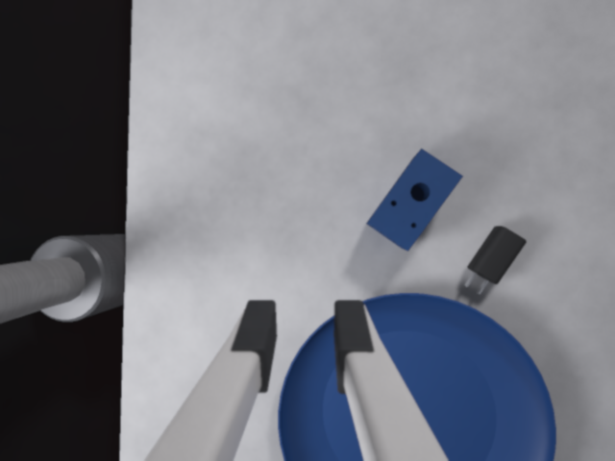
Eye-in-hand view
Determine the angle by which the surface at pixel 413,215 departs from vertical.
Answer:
roughly 90°
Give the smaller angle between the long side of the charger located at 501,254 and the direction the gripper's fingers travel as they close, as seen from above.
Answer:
roughly 57°
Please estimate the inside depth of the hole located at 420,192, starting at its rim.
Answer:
roughly 0.03 metres
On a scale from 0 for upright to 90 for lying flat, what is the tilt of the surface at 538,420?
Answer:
roughly 54°
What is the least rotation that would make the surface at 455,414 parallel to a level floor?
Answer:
roughly 0°
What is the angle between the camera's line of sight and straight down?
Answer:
roughly 7°
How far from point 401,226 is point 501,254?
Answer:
roughly 0.10 metres
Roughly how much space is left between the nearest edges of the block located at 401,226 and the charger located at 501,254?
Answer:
roughly 0.06 metres
